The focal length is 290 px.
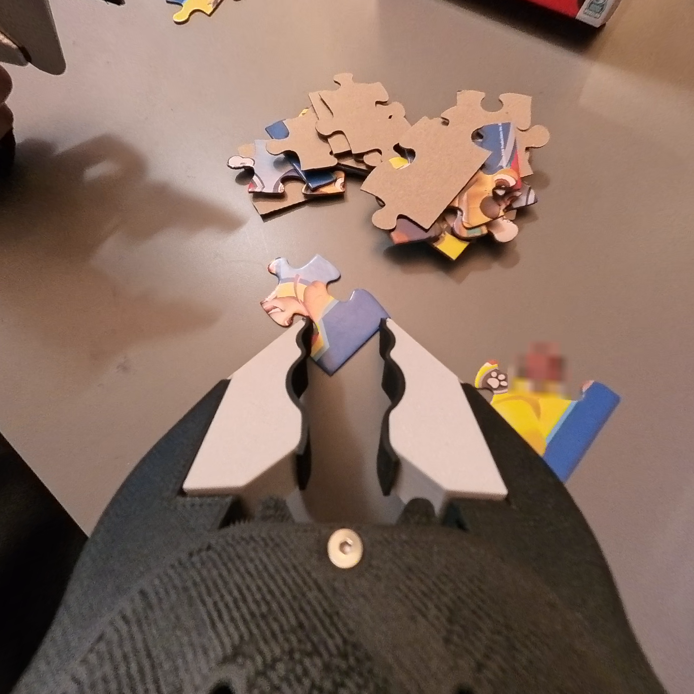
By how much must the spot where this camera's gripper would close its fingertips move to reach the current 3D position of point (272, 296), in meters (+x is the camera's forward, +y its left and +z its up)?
(0.011, 0.042, 0.014)

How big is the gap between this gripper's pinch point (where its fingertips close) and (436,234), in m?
0.07

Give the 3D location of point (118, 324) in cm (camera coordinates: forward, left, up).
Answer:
(16.3, 12.8, 1.3)

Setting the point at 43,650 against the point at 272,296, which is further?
the point at 272,296

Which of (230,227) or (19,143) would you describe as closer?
(230,227)

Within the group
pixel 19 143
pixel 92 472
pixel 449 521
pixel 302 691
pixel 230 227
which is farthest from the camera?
pixel 19 143

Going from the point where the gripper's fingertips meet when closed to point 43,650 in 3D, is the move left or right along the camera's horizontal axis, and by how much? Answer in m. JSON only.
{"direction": "left", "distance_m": 0.044}

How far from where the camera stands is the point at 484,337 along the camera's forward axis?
15.2cm

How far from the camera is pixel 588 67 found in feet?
0.65

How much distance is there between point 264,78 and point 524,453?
280 millimetres

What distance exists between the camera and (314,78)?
20.8 centimetres

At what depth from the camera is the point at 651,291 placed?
154 mm

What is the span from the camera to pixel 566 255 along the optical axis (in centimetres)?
16.2

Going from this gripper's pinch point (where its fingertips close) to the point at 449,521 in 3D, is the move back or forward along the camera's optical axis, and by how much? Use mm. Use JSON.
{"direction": "back", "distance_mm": 88}

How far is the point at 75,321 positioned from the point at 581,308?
10.93 inches

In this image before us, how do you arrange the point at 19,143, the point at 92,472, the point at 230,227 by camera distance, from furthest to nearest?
1. the point at 19,143
2. the point at 230,227
3. the point at 92,472

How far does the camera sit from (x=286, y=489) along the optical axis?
0.07 meters

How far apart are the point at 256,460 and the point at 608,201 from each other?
23.0cm

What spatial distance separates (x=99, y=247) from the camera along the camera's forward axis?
177 millimetres

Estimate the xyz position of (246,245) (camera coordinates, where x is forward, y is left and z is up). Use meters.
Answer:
(0.174, 0.060, 0.061)

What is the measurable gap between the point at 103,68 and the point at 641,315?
39.5cm

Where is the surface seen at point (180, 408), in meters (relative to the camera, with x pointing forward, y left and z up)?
(0.149, 0.085, -0.031)

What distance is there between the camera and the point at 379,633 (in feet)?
0.14

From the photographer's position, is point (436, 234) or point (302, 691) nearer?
point (302, 691)

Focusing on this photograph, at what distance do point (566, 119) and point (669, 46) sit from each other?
0.10m

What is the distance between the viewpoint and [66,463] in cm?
14.4

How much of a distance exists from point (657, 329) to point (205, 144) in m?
0.29
